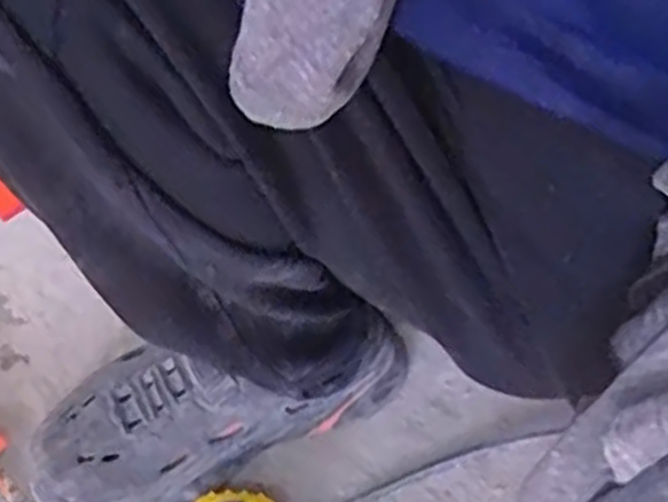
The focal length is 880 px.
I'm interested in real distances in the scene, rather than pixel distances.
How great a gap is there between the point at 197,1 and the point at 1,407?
41.5 cm

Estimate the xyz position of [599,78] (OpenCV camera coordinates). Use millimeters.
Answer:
(77, -50, 284)

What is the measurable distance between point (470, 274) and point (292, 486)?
260mm

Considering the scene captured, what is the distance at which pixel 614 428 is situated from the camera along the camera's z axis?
0.820 ft

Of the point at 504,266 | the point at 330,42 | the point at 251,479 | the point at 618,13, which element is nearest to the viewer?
the point at 330,42

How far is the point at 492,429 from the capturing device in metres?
0.638

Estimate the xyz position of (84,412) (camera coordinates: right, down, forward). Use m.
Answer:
(-0.167, 0.107, 0.569)

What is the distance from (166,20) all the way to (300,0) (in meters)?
0.077

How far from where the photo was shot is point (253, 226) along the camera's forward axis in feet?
1.273

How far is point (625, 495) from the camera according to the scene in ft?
0.890

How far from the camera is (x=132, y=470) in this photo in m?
0.546

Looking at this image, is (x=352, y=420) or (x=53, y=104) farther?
(x=352, y=420)

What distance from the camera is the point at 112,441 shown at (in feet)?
1.806

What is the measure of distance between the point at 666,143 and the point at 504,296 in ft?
0.438

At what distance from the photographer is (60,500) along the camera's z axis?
543mm

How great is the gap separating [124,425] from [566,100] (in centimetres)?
36.9

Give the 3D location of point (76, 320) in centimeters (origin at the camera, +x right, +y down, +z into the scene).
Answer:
(-20.2, 5.3, 67.3)

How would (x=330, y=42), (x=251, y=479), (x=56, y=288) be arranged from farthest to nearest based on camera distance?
(x=56, y=288)
(x=251, y=479)
(x=330, y=42)

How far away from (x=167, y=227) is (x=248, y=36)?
0.120 m

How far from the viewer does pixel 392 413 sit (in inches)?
25.29

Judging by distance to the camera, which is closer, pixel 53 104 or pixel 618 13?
pixel 618 13

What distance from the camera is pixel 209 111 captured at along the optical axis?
0.324m

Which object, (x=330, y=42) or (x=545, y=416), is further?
(x=545, y=416)
